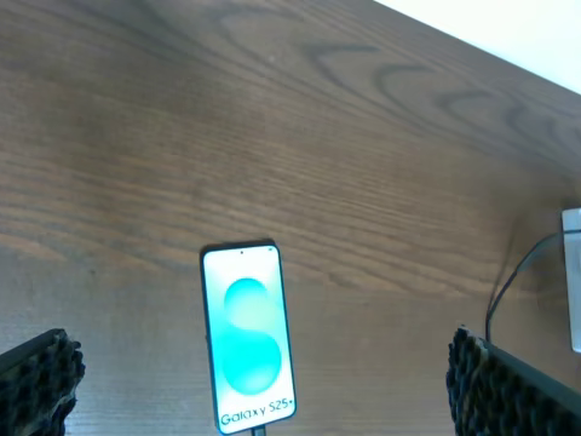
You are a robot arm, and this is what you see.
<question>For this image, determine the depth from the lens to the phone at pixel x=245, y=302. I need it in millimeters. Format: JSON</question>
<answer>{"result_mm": 351}</answer>
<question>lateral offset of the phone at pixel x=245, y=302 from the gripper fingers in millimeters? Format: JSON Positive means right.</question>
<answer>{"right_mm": -20}</answer>
